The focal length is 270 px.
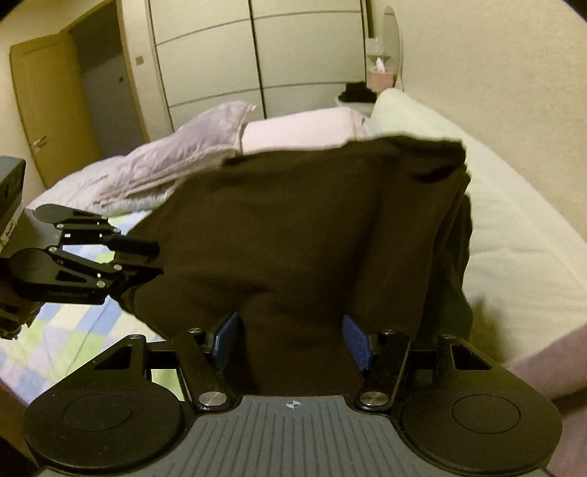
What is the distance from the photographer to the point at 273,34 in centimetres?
157.4

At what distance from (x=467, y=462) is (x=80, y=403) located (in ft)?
0.28

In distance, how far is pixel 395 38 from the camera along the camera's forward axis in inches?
40.93

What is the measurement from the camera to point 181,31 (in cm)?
154.9

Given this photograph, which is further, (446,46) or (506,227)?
(446,46)

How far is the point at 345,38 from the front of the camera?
5.027 ft

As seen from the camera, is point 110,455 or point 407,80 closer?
point 110,455

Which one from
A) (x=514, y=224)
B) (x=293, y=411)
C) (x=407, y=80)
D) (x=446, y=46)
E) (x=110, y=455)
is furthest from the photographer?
(x=407, y=80)

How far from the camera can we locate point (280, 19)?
149.3cm

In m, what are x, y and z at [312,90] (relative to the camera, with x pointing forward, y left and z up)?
(1.822, -0.176, 1.226)

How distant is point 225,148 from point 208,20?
162.2 cm

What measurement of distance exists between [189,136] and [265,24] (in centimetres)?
139.9

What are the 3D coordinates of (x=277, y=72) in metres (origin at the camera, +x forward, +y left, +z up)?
(1.769, 0.083, 1.357)

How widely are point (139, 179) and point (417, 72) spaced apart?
1223 mm

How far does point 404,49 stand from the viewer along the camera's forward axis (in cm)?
97.0

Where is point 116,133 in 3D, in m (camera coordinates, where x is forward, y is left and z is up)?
(2.140, 1.655, 1.169)

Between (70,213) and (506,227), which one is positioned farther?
(506,227)

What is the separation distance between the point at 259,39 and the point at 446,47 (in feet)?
5.06

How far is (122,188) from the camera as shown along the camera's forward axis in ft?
3.21

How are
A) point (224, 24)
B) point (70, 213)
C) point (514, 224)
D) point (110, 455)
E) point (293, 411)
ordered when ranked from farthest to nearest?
point (224, 24) > point (514, 224) > point (70, 213) > point (293, 411) > point (110, 455)

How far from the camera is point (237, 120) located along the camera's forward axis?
95.8cm

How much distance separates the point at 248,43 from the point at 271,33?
0.19m

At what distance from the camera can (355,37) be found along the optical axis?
1510 mm
